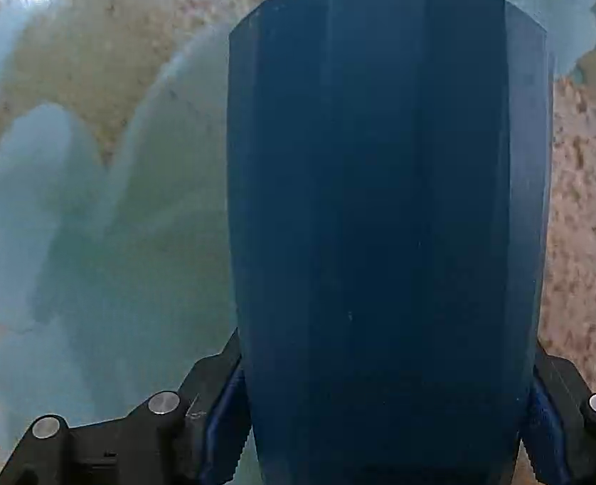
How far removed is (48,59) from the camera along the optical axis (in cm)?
15.2

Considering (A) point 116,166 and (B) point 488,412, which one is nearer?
(B) point 488,412

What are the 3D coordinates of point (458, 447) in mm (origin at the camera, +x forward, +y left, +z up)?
(69, -27, -38)

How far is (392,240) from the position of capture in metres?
0.06

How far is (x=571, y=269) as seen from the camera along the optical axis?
0.522 ft

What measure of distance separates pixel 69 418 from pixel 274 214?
0.14 m

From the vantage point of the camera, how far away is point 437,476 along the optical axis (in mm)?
70

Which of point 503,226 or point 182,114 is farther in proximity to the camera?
point 182,114

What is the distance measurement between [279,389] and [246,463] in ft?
0.33

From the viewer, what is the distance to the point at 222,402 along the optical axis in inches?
3.33

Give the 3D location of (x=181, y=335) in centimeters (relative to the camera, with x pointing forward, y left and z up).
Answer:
(15.3, 4.3, -3.3)

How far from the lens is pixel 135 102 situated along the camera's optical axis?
0.15 meters

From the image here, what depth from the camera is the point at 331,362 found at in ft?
0.22

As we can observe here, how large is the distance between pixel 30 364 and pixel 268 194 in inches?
5.80

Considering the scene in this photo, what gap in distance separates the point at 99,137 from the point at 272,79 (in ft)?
0.38

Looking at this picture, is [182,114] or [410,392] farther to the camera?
[182,114]

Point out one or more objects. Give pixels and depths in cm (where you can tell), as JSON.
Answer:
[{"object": "glass-topped table", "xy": [45, 53]}, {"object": "dark blue faceted cup", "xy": [390, 231], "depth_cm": 6.2}]

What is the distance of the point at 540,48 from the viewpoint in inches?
2.33
